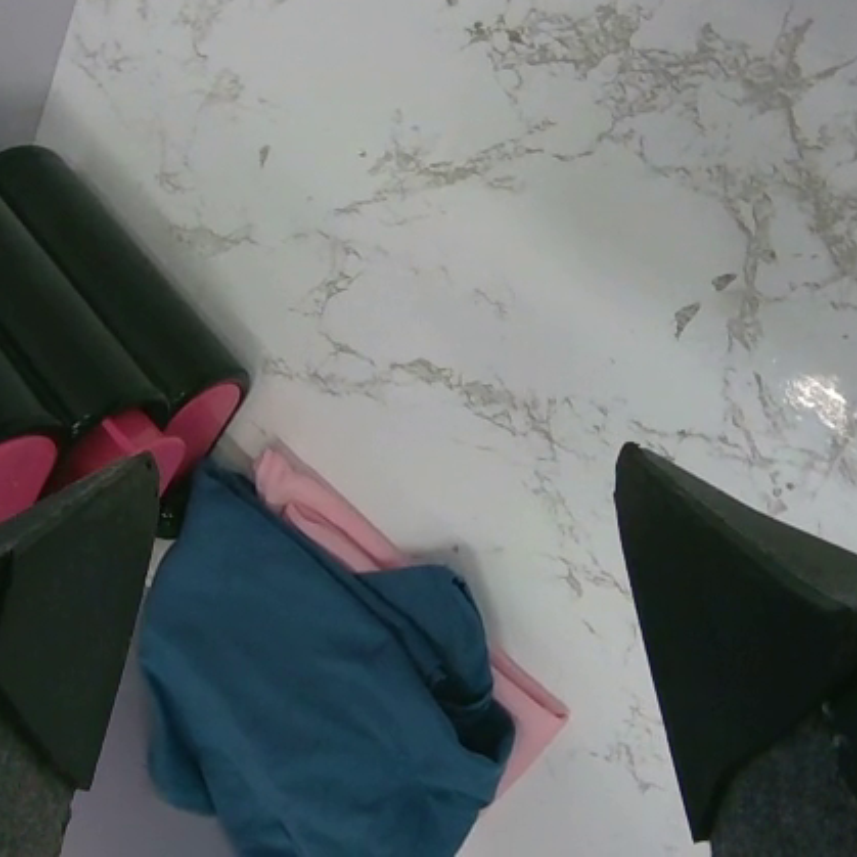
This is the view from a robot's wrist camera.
<question>Locate the dark blue t-shirt at pixel (309, 692) first; is the pink t-shirt at pixel (522, 704) on its left or right side in the image?</question>
<answer>right</answer>
<question>Would advancing the gripper 4 centimeters along its pointing direction leave the fingertips short of the point level with the dark blue t-shirt at pixel (309, 692)?</question>
<answer>yes</answer>
